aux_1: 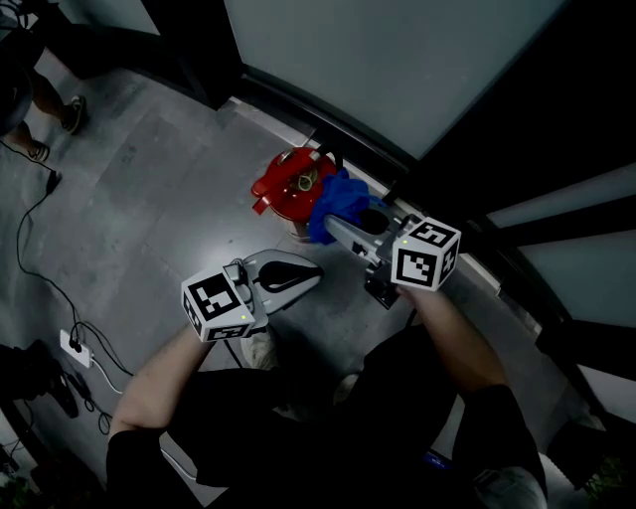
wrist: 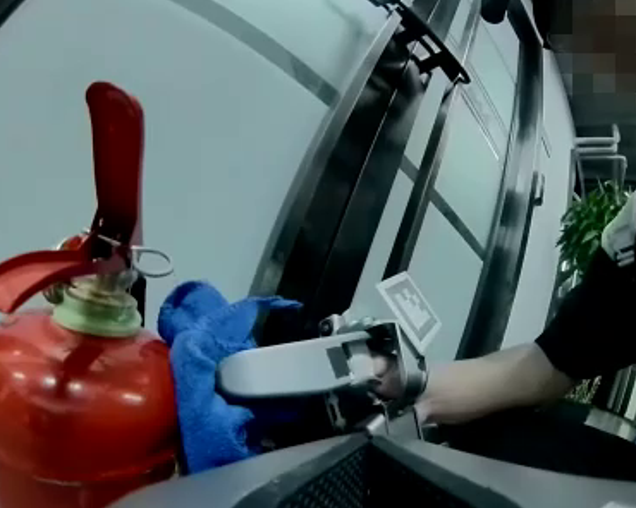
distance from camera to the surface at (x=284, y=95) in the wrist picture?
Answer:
Roughly 0.470 metres
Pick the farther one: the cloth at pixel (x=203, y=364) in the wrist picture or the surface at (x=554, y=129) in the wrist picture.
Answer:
The surface at (x=554, y=129) in the wrist picture
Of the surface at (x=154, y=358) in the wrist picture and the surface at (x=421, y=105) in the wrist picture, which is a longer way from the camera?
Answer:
The surface at (x=421, y=105) in the wrist picture
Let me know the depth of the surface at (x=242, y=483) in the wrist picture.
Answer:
Roughly 0.058 metres
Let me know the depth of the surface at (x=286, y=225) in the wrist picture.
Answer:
Roughly 0.408 metres
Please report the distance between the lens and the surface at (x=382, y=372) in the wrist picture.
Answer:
Roughly 0.175 metres
